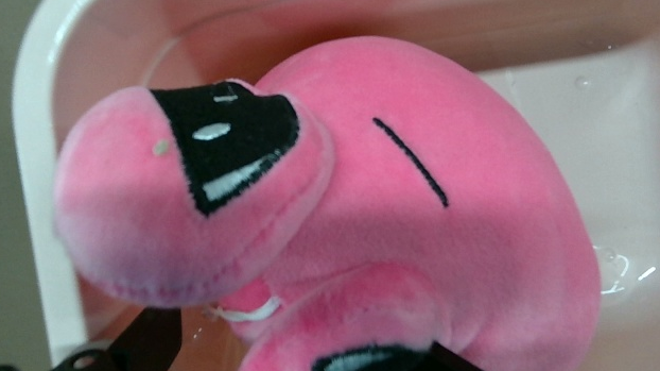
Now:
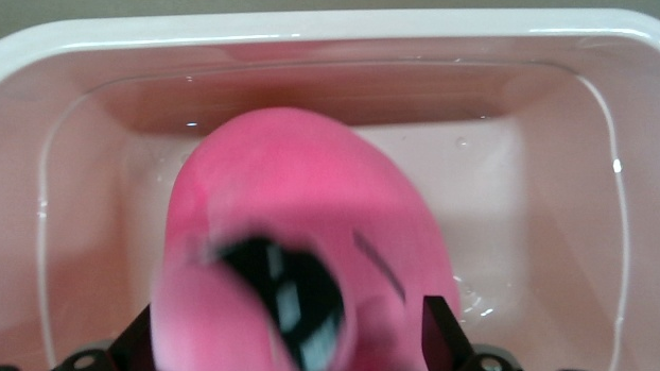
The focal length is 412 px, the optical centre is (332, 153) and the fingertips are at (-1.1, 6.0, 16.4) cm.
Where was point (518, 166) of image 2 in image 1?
[658, 100]
